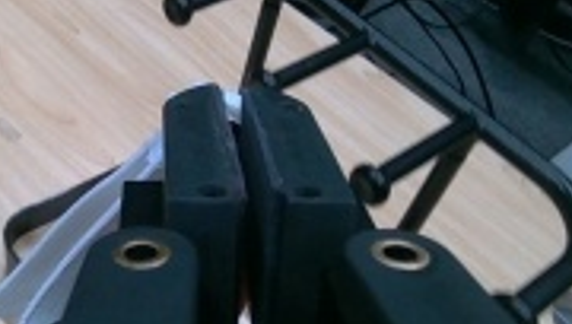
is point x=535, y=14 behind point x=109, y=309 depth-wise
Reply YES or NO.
YES
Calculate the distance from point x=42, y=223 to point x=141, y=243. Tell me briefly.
Straight line: 306 millimeters.
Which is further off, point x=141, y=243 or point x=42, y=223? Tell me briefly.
Point x=42, y=223, I'd say.
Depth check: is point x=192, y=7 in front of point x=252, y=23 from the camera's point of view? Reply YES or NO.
YES
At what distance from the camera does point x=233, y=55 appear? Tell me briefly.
I'd say 517 millimeters.
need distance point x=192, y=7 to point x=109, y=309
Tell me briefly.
My estimate is 178 millimeters.
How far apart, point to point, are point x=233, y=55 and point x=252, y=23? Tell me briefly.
About 47 millimeters, straight-line.
